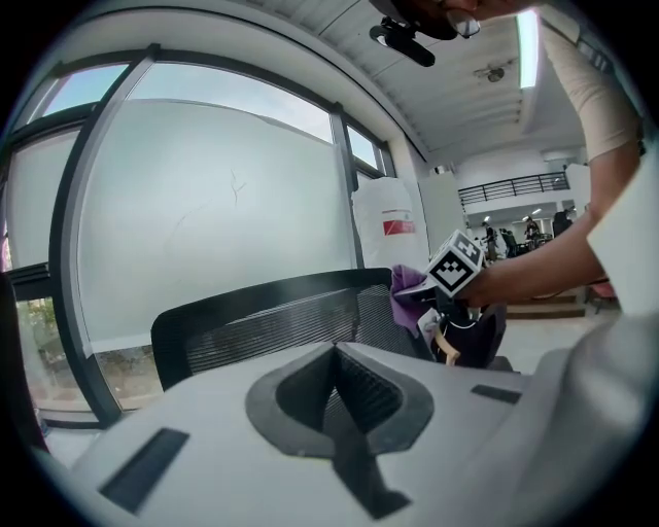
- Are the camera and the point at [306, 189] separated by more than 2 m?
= no
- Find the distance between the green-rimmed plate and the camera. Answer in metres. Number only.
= not in view
